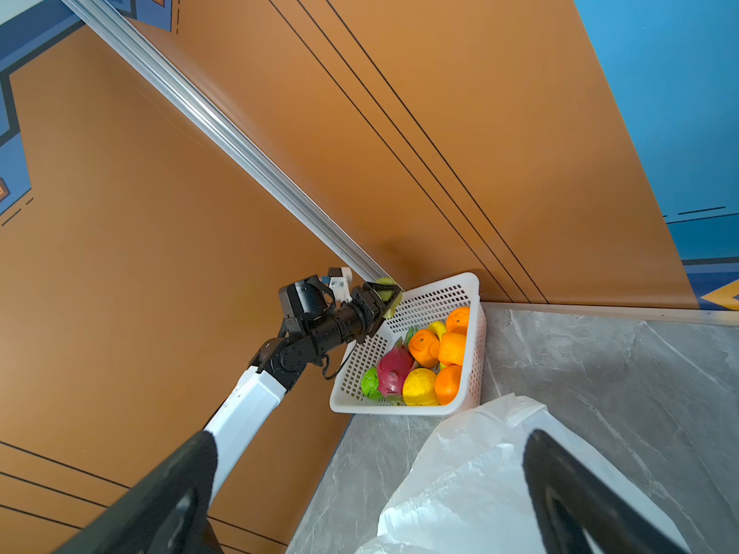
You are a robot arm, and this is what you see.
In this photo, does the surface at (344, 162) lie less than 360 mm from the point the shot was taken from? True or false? false
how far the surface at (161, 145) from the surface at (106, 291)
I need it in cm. 28.7 cm
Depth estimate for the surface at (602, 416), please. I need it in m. 0.421 m
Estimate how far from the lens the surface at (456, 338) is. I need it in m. 0.572 m
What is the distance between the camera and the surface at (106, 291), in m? 0.572 m
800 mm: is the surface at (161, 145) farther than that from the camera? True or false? false
